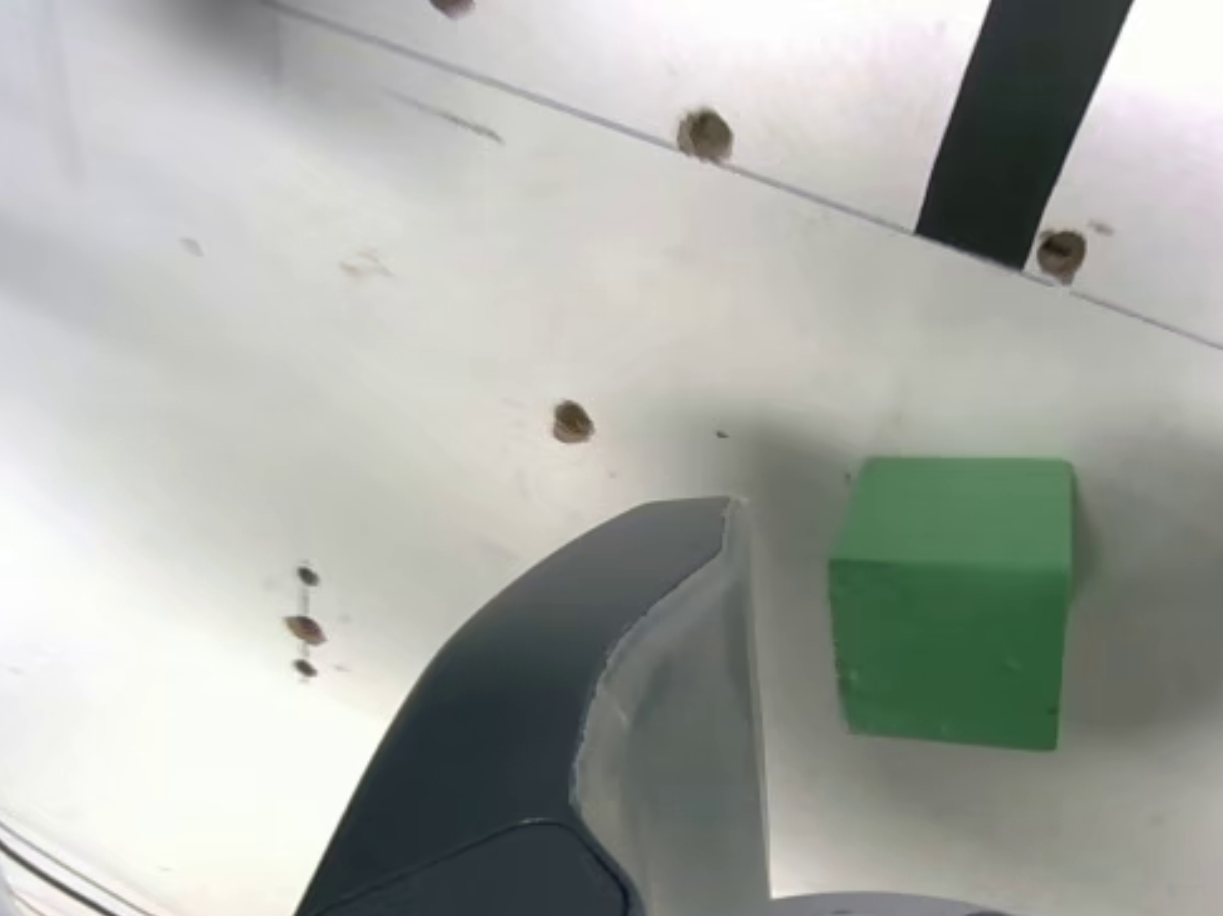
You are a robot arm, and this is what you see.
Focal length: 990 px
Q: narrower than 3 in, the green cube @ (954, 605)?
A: Yes
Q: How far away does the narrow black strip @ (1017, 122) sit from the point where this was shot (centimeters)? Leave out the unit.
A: 15.6
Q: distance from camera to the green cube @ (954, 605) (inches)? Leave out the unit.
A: 6.5
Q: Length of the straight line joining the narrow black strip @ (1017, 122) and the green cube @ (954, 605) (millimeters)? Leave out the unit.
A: 78
